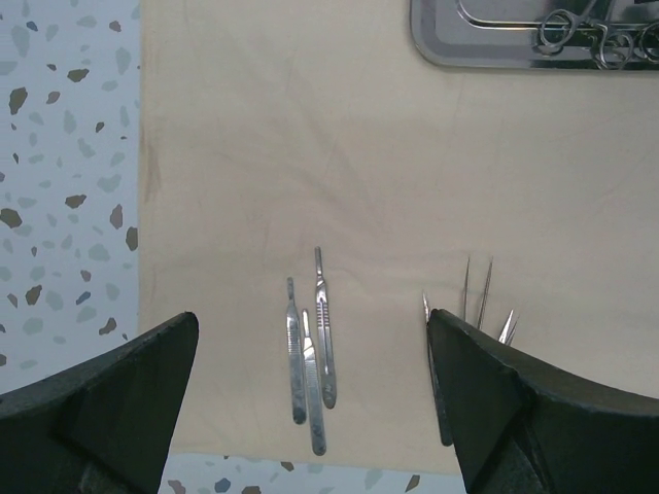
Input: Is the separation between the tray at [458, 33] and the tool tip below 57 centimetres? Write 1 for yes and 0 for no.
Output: 1
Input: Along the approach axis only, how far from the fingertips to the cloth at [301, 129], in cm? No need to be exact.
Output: 21 centimetres
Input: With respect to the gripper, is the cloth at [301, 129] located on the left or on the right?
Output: left
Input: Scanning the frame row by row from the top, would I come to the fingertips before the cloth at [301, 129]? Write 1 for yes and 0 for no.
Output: 0
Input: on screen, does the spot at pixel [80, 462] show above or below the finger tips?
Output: below
